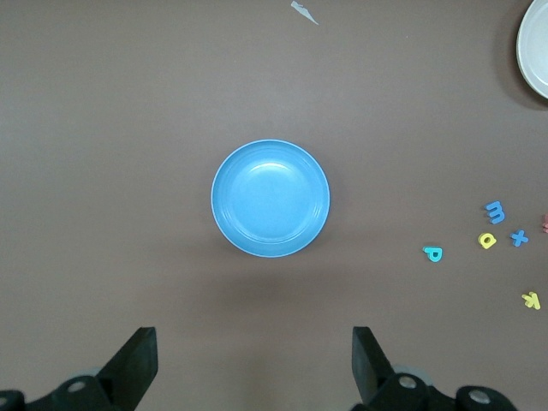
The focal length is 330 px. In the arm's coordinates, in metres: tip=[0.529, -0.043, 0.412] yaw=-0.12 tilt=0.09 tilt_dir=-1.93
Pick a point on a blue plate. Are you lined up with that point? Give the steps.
Blue plate: at (271, 188)
Where the gripper would land: (275, 204)
Offset right in the image ≈ -0.008 m
Offset up in the image ≈ 0.026 m
Image right, in the arm's axes = (cos(yaw), sin(yaw)) = (cos(-0.12), sin(-0.12)) = (0.993, -0.120)
Image up, in the arm's axes = (-sin(yaw), cos(yaw)) = (0.120, 0.993)
Move = offset right × image right + offset up × image up = -0.008 × (0.993, -0.120) + 0.026 × (0.120, 0.993) = (-0.005, 0.027) m
Target = tip + move = (0.529, -0.043) + (-0.005, 0.027) = (0.524, -0.016) m
Length of the move = √((-0.005)² + 0.027²) = 0.027 m
Lined up (within 0.02 m)? 0.027 ≥ 0.02, so no
